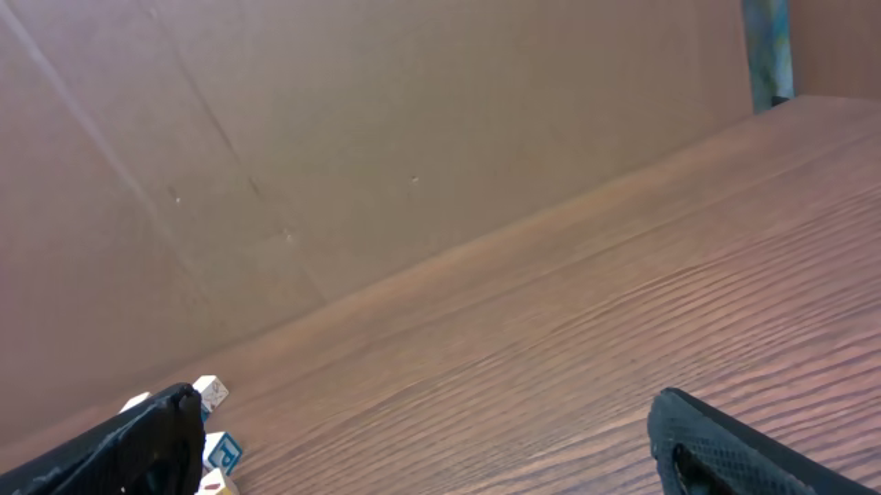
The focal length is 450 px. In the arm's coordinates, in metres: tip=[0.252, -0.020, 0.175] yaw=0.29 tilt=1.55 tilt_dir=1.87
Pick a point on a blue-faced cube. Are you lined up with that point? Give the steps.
Blue-faced cube: at (222, 454)
Where the gripper would land if it went straight down: below the picture
Error right in the picture ≈ -0.290 m
Error up in the picture ≈ 0.209 m
Picture right, in the arm's axes = (cos(yaw), sin(yaw)) = (cos(0.29), sin(0.29)) = (0.958, 0.286)
Picture up, in the arm's axes = (-sin(yaw), cos(yaw)) = (-0.286, 0.958)
Move = error right × picture right + error up × picture up = -0.290 × (0.958, 0.286) + 0.209 × (-0.286, 0.958) = (-0.338, 0.117) m
Goal = tip + move = (0.252, -0.020) + (-0.338, 0.117) = (-0.086, 0.097) m
Length of the move = √((-0.338)² + 0.117²) = 0.358 m
Lined up (within 0.02 m)? 0.358 ≥ 0.02, so no
